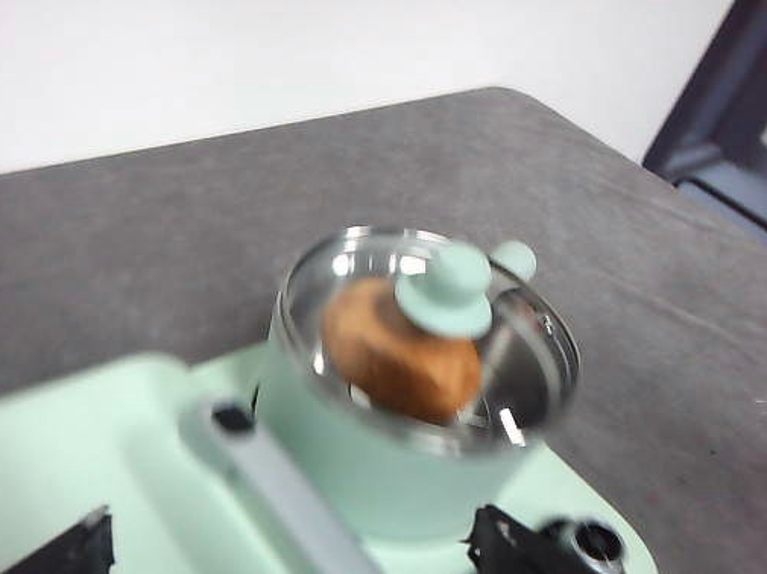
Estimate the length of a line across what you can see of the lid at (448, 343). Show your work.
Actual span: about 15.7 cm
Edges: (280, 324), (577, 359)
Span in the image = sqrt((577 - 280)^2 + (359 - 324)^2) = 299 px
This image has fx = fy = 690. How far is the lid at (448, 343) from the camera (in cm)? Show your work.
Distance = focal length * actual span / span in the image = 690 * 15.7 / 299 = 36.2 cm
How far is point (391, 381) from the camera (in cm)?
34.5
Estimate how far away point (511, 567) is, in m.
0.100
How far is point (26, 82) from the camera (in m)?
0.567
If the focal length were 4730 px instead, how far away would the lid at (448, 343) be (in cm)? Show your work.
Distance = focal length * actual span / span in the image = 4730 * 15.7 / 299 = 248.4 cm
